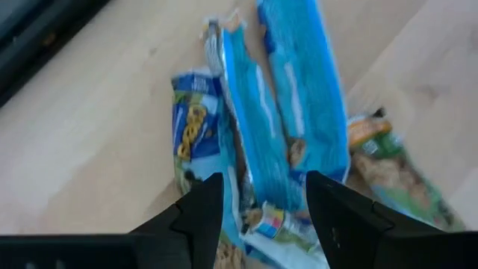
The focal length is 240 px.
Question: Teleop check — nudging the hand 1 centimeter forward, would it still be short of the bright blue bar seen at (250, 160)? Yes or no?
Answer: Yes

Question: In which direction and by how much should the end effector translate sideways to align with the bright blue bar seen at (250, 160) in cm?
Answer: 0.5 centimeters to the left

